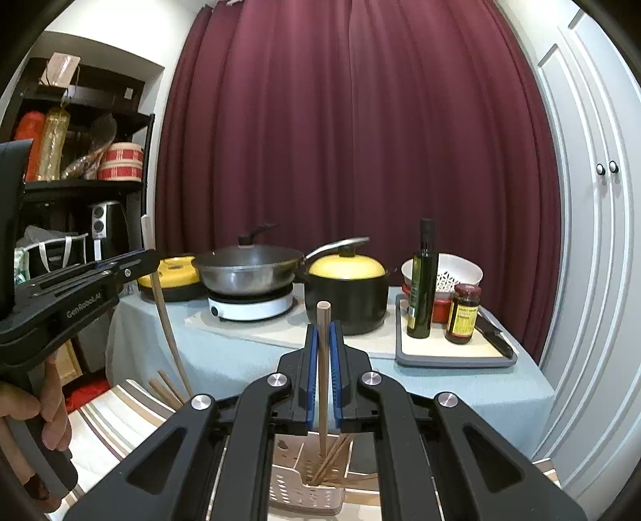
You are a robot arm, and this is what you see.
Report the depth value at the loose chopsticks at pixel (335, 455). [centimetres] Looks like 24.3 cm.
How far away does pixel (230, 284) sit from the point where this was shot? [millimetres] The depth is 574 mm.
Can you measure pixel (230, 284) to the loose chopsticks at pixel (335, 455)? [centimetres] I'd say 45.5 cm.
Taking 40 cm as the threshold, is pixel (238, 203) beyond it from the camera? yes
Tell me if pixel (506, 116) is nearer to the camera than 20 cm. no
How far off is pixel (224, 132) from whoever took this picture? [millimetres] The camera is 918 mm from pixel (224, 132).
